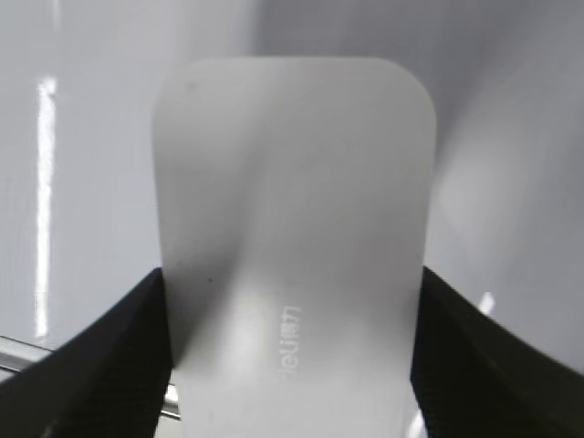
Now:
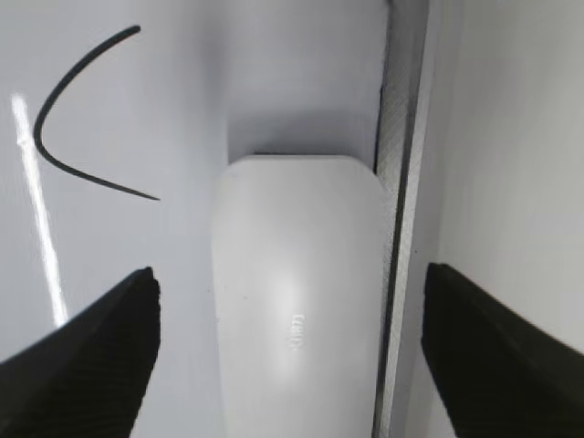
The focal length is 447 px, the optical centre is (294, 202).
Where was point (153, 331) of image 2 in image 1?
on the gripper
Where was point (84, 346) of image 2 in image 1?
on the gripper
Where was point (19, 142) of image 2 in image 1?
out of view
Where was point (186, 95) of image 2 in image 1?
out of view
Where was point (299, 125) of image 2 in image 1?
out of view
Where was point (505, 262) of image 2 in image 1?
out of view
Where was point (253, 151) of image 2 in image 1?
out of view
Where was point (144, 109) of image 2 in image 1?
out of view
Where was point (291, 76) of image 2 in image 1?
out of view
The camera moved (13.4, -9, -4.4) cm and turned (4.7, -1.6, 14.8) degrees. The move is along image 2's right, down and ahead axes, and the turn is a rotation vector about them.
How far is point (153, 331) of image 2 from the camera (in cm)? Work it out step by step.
In image 1: it moves with the camera, so can't triangulate
Depth ~ 11.5 cm
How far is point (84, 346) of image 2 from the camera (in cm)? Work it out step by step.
In image 1: it moves with the camera, so can't triangulate
Depth ~ 8.2 cm
